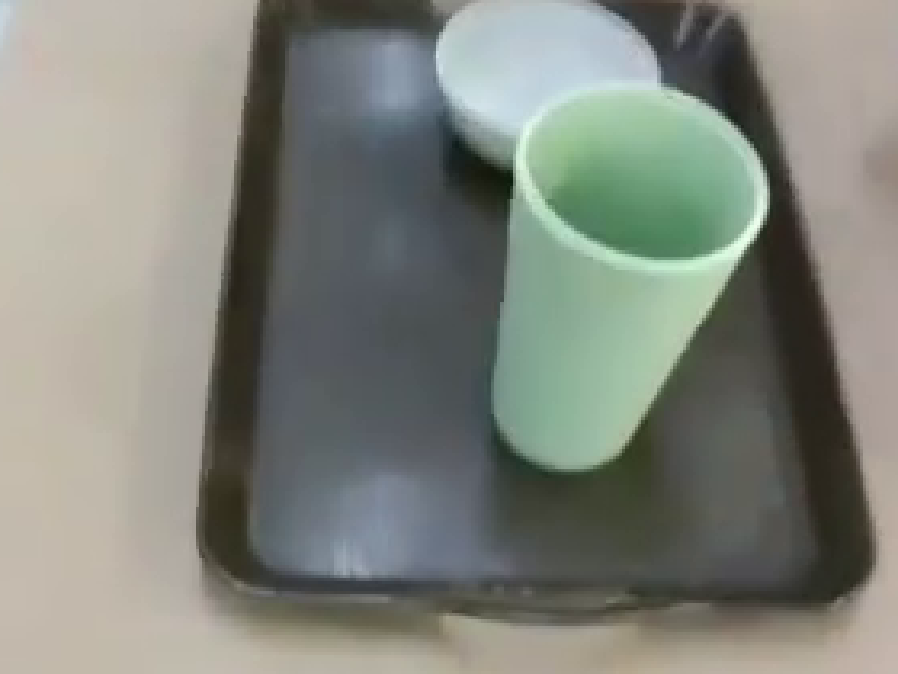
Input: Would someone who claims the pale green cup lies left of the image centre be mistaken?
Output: Yes
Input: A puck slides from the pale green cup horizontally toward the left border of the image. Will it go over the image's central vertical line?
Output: Yes
